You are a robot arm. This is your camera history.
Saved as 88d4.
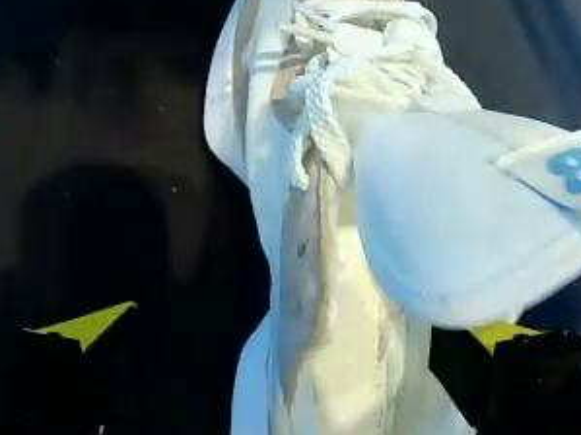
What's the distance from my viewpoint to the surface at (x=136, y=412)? 17.8 centimetres
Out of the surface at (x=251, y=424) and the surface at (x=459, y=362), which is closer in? the surface at (x=459, y=362)
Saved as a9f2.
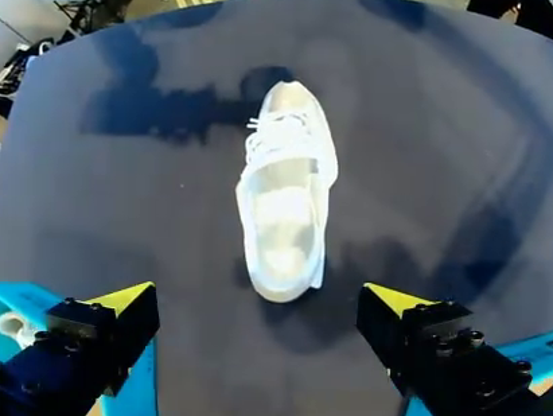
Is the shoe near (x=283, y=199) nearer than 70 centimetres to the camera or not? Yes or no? yes
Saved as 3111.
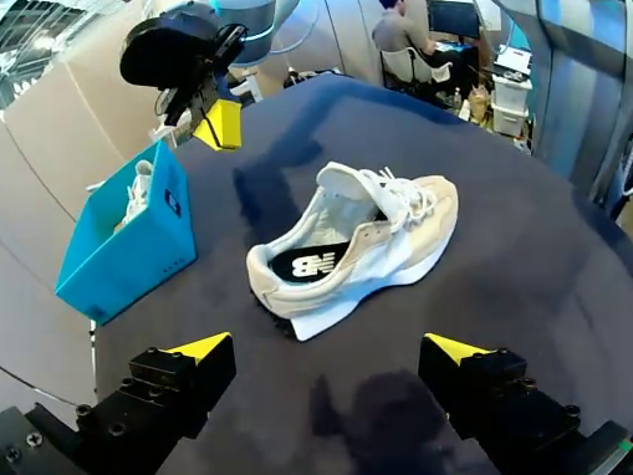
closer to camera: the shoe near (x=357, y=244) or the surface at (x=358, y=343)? the shoe near (x=357, y=244)
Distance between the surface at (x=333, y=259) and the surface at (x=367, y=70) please 229.7 centimetres
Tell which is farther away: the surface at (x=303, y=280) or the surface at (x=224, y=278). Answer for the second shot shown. the surface at (x=224, y=278)
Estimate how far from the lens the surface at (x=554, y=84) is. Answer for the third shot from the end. 29.0 centimetres
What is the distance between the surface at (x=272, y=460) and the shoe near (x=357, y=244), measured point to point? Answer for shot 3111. 25.9 centimetres
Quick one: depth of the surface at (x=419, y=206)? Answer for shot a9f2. 37.0 centimetres
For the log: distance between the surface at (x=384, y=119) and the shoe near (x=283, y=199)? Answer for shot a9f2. 22.0 centimetres
